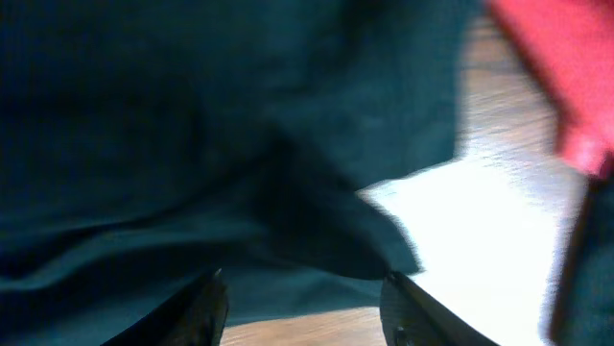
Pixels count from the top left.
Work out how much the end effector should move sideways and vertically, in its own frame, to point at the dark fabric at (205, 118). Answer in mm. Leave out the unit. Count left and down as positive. 39, -39
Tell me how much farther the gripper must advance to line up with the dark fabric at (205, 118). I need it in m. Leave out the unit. 0.048
